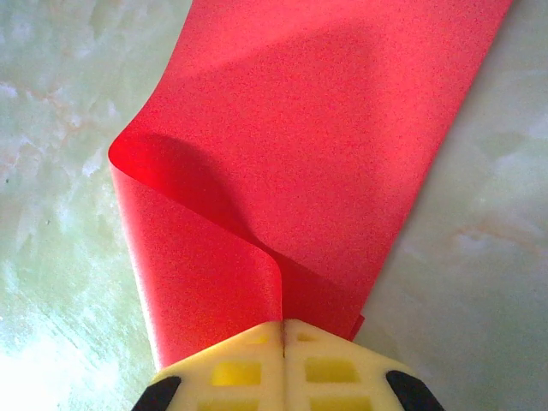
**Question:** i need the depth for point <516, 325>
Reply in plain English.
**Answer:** The distance between the lens and point <516, 325> is 0.073 m.

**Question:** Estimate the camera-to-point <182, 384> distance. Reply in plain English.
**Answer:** The camera sees point <182, 384> at a depth of 0.062 m.

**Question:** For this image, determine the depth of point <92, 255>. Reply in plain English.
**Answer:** Point <92, 255> has a depth from the camera of 0.137 m.

